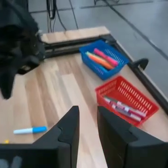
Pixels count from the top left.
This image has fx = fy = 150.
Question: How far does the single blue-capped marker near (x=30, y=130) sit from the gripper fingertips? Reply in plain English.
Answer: The gap from the gripper tips to the single blue-capped marker near (x=30, y=130) is around 0.336 m.

